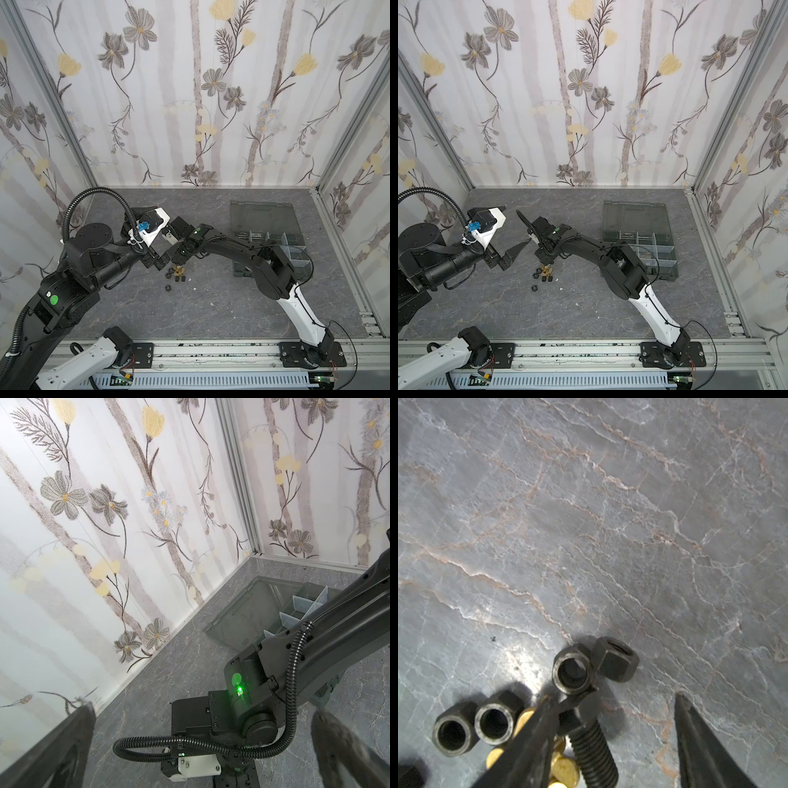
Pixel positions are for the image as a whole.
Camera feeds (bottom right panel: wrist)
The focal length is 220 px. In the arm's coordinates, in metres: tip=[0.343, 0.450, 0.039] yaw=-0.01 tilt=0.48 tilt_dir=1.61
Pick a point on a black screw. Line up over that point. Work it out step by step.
Black screw: at (595, 749)
Going straight down, the gripper lands at: (620, 689)
Offset right in the picture ≈ -0.013 m
Offset up in the picture ≈ -0.021 m
Picture right, in the arm's axes = (cos(yaw), sin(yaw)) = (cos(-0.01), sin(-0.01)) = (1.000, -0.010)
Picture up, in the arm's axes = (-sin(yaw), cos(yaw)) = (0.010, 1.000)
Move = offset right * picture right + offset up * picture up = -0.013 * (1.000, -0.010) + (-0.021) * (0.010, 1.000) = (-0.013, -0.021) m
Target = tip + move = (0.343, 0.450) + (-0.013, -0.021) = (0.330, 0.429) m
Length of the move = sqrt((-0.013)^2 + (-0.021)^2) = 0.025 m
Lined up before moving (within 0.02 m)? 0.025 >= 0.02, so no
